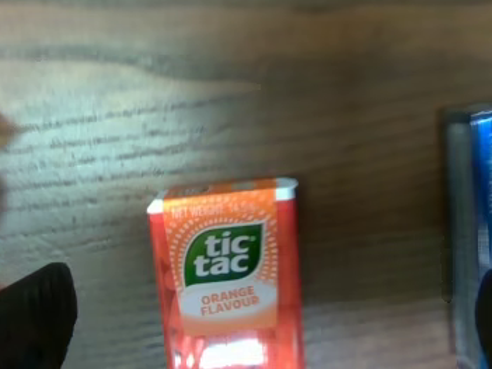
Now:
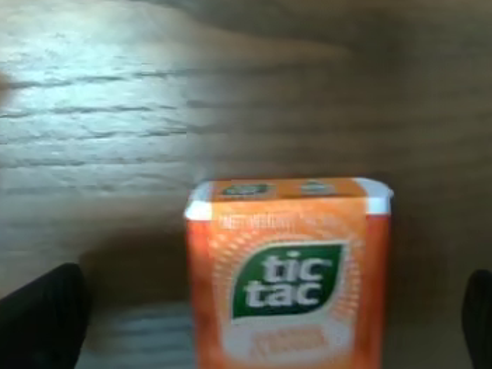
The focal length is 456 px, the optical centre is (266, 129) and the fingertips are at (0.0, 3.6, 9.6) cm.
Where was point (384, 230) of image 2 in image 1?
[292, 211]
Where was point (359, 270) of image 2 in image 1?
[275, 242]
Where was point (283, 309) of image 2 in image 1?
[222, 276]
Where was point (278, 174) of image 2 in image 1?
[218, 180]
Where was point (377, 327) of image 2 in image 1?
[294, 286]
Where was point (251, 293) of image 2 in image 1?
[198, 266]
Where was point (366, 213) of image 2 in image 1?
[277, 200]
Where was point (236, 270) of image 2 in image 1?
[185, 248]
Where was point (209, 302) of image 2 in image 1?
[168, 274]
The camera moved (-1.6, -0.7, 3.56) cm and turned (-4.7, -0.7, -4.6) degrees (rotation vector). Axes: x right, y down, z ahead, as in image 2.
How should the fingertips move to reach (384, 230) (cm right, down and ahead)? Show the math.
In image 1: (292, 211)
Lens distortion: small
Corrected for the turn = (292, 211) rotated by (4.7, 0.7, 4.6) degrees = (292, 175)
Parallax in x = 292 - 384 = -92 px
Pixels from centre = 292 - 266 = 26 px
Depth = (focal length * move right - pixels from centre * move ahead) / parallax = (456 * (-1.6) - 26 * 3.56) / (-92) = (-729.6 - 92.56) / (-92) = -822.16 / (-92) = 8.9 cm
Right of the camera = (x - centre x) * depth / focal length = (384 - 266) * 8.9 / 456 = 2.3 cm
Down from the camera = (y - centre y) * depth / focal length = (230 - 129) * 8.9 / 456 = 2.0 cm
From the fingertips = (right, down, depth) - fingertips = (2.3, 2.0, 8.9) - (0.0, 3.6, 9.6) = (2.3, -1.6, -0.7) cm
Is that point where the fingertips would close? maybe
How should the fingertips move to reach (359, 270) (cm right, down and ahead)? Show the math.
In image 1: (275, 242)
Lens distortion: small
Corrected for the turn = (275, 242) rotated by (4.7, 0.7, 4.6) degrees = (273, 204)
Parallax in x = 273 - 359 = -86 px
Pixels from centre = 273 - 266 = 7 px
Depth = (focal length * move right - pixels from centre * move ahead) / parallax = (456 * (-1.6) - 7 * 3.56) / (-86) = (-729.6 - 24.92) / (-86) = -754.52 / (-86) = 8.8 cm
Right of the camera = (x - centre x) * depth / focal length = (359 - 266) * 8.8 / 456 = 1.8 cm
Down from the camera = (y - centre y) * depth / focal length = (270 - 129) * 8.8 / 456 = 2.7 cm
From the fingertips = (right, down, depth) - fingertips = (1.8, 2.7, 8.8) - (0.0, 3.6, 9.6) = (1.8, -0.9, -0.8) cm
Is that point where the fingertips would close? maybe
